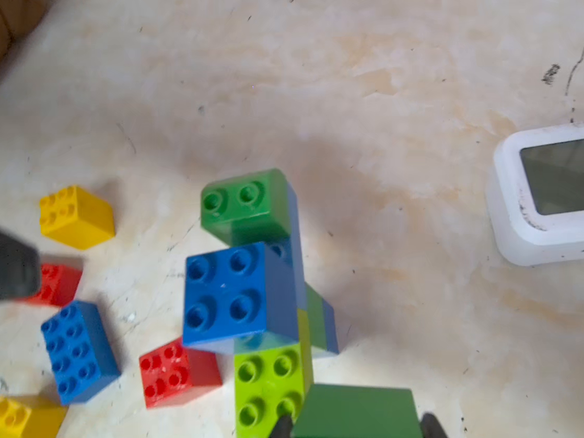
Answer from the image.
Prompt: If the camera's view of one object were obstructed by the other after lining them up, which would be doing the obstructing, the lime brick at x=273, y=375 or the blue brick at x=85, y=368? Answer in JSON.
Response: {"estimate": "the lime brick"}

Prompt: Slicing the image top to bottom at a point between the lime brick at x=273, y=375 and the blue brick at x=85, y=368, would the lime brick at x=273, y=375 be in the left or right half? Answer in JSON.
Response: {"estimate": "right"}

Prompt: Comparing closeness to the camera, which of these claims is accurate: the lime brick at x=273, y=375 is nearer or the blue brick at x=85, y=368 is nearer? Answer in JSON.
Response: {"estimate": "the lime brick is nearer"}

Prompt: In which direction, rightward or leftward from the camera, would a sideways sweep of the lime brick at x=273, y=375 bring it into contact with the blue brick at x=85, y=368? Answer in JSON.
Response: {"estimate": "leftward"}

